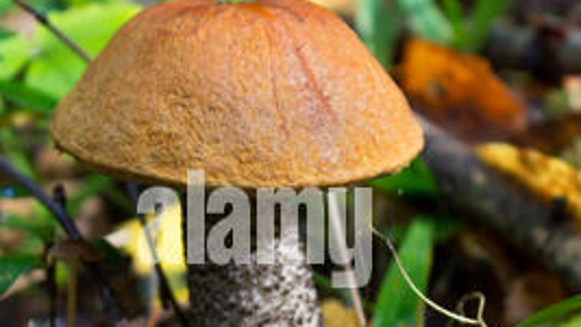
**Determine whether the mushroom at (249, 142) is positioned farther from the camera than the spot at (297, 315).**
nope

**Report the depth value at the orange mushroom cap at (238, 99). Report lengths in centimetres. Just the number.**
28.5

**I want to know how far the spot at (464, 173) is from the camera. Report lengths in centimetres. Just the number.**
41.8

